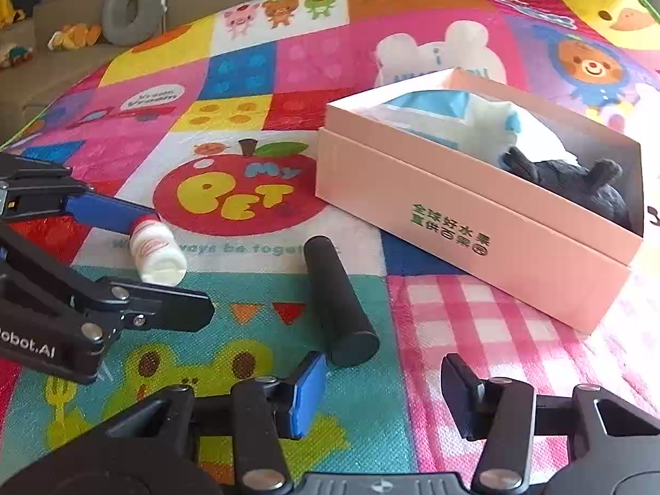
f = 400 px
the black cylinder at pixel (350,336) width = 20mm
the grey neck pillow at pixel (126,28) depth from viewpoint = 1038mm
